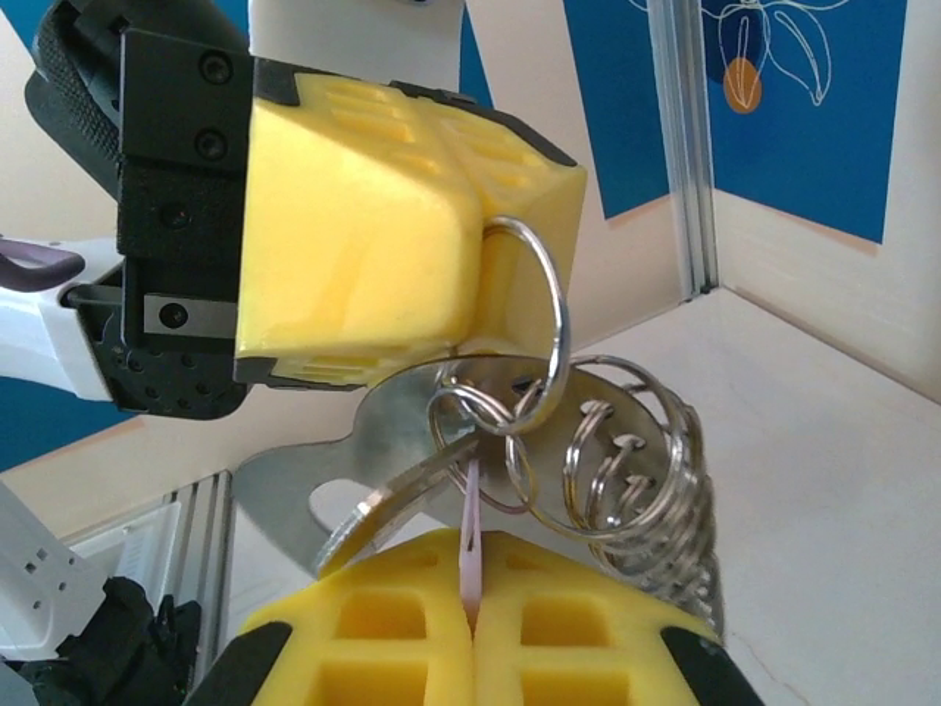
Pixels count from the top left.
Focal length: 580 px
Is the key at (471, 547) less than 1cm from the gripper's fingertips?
nope
